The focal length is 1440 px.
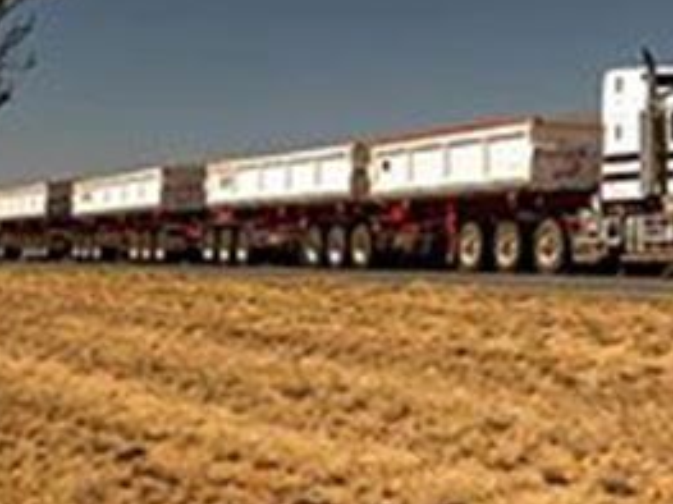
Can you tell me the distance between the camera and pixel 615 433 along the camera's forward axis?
38.7ft

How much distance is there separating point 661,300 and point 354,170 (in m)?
20.3

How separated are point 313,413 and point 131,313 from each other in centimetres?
1262

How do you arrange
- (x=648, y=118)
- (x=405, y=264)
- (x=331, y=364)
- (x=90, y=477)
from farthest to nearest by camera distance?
1. (x=405, y=264)
2. (x=648, y=118)
3. (x=331, y=364)
4. (x=90, y=477)

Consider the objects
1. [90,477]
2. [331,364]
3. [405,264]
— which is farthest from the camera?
[405,264]

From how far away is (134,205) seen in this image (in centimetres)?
5411

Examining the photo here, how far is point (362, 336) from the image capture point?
19727 mm

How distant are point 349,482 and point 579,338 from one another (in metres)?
6.38

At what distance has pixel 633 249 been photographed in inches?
1028

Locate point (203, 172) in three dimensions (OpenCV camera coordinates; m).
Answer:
(-4.50, -2.75, 50.41)

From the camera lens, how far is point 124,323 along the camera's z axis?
81.1 feet

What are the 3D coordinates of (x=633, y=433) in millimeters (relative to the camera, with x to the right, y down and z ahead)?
(2443, 1499, 11681)

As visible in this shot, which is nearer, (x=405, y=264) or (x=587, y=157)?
(x=587, y=157)

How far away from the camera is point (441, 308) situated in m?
21.3

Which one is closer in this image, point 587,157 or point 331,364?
point 331,364

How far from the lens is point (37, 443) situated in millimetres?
13876

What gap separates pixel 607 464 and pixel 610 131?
16.5m

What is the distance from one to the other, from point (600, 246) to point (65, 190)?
39072mm

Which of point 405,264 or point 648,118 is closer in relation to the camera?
point 648,118

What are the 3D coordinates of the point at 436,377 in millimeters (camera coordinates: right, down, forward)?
(1102, 1368, 15720)

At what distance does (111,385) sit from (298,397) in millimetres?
3109

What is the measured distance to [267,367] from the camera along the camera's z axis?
1784 cm

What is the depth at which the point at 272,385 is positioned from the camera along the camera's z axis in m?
16.3
